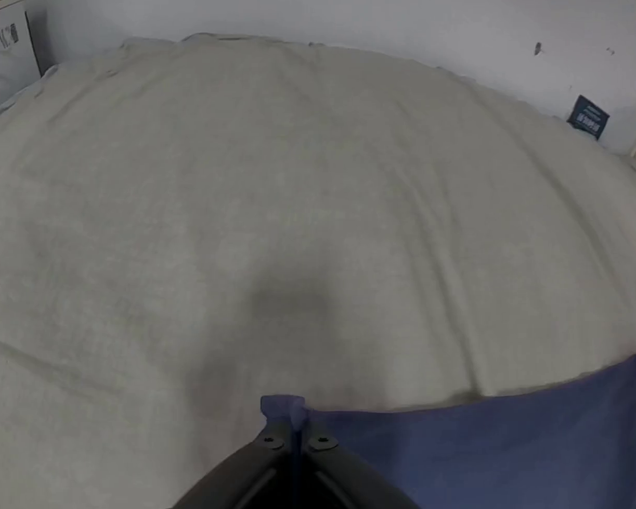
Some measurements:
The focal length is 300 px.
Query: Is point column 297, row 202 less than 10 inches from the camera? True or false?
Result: True
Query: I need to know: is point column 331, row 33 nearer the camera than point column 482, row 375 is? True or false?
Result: False
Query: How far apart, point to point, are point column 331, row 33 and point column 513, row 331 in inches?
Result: 33.8 inches
